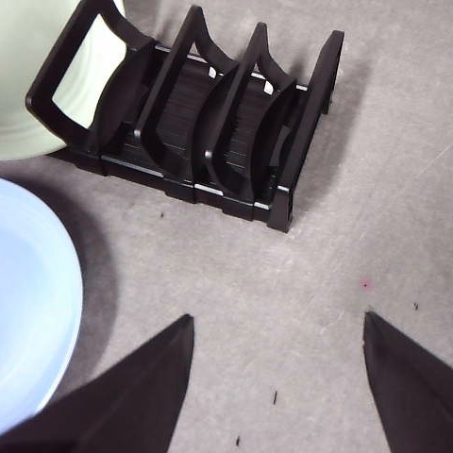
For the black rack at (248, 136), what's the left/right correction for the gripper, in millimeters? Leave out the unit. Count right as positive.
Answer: -22
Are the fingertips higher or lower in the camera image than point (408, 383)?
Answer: higher
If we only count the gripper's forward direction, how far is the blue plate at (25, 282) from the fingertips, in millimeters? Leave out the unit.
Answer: 161
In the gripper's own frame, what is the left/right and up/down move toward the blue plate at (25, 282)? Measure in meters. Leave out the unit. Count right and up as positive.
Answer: (-0.176, -0.074)
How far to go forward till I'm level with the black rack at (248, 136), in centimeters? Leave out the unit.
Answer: 22.9
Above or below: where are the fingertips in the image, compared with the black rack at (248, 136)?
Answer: below
